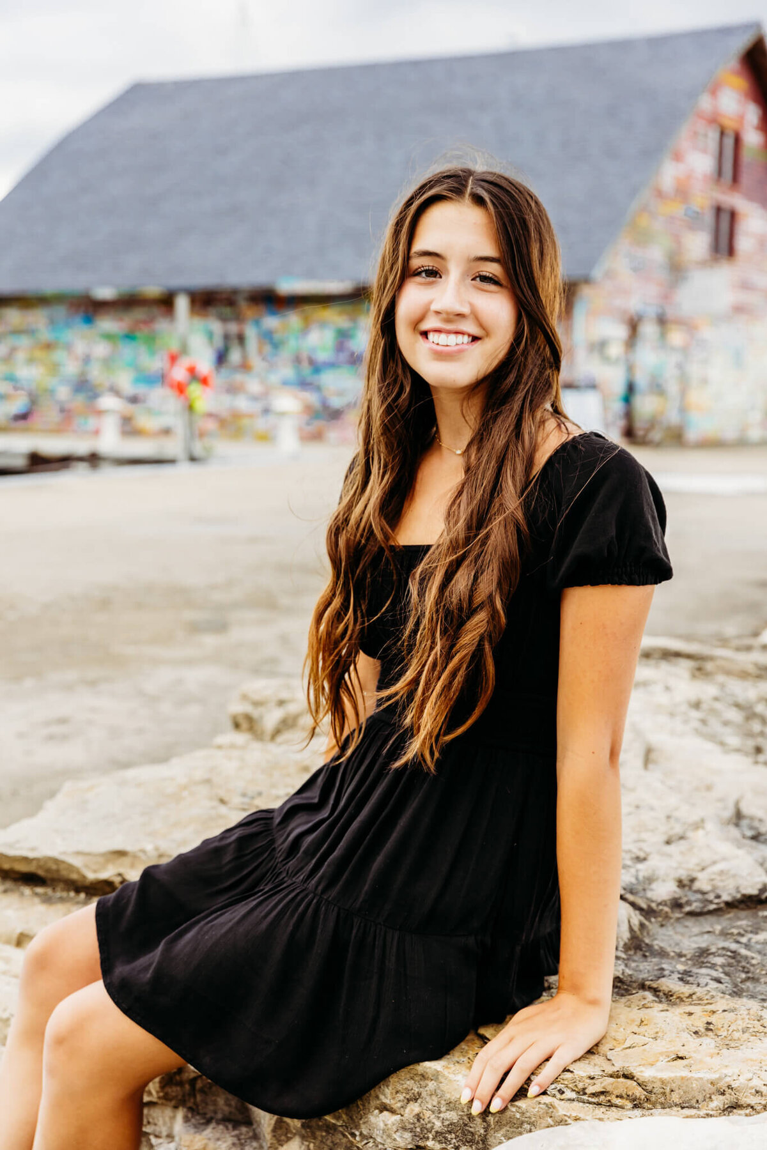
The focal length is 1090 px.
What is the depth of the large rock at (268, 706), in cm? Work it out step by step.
Endpoints: (228, 710), (307, 710)
True span ≈ 23.0 cm
Span in the image = 307 - 228 = 79 px
Distance = focal length · true span / span in the image = 1090 · 23.0 / 79 = 317.3 cm
